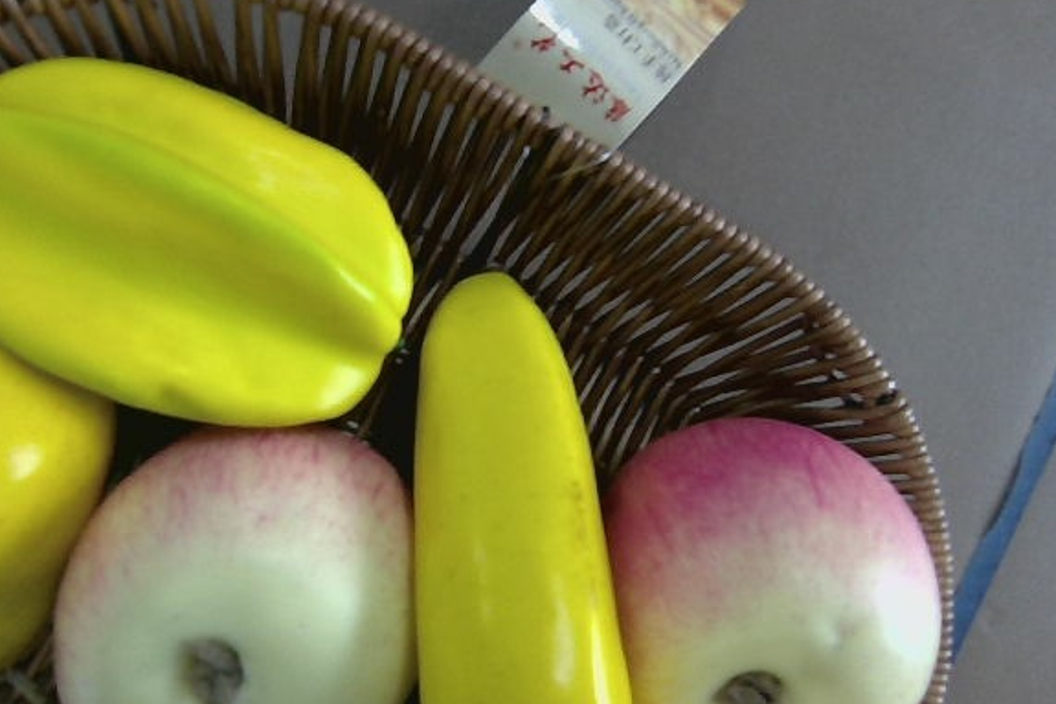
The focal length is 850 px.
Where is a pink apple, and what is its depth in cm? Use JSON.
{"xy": [235, 613], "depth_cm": 15.4}
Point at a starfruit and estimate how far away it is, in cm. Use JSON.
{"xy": [175, 250], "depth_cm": 16.0}
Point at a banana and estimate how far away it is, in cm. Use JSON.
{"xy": [520, 660], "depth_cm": 15.1}
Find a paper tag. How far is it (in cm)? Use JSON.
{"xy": [610, 35], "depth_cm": 22.7}
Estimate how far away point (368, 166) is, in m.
0.21
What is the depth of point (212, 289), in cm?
16.3
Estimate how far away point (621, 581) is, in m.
0.18
